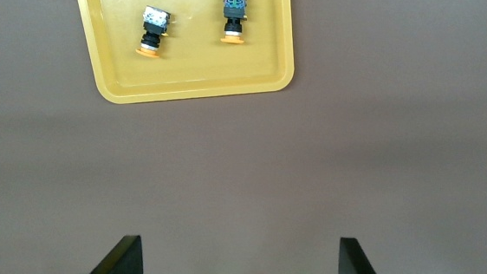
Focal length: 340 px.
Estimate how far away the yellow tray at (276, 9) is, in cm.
54.6
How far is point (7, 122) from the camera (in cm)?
60.7
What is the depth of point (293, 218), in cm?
67.1
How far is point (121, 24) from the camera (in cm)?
56.4
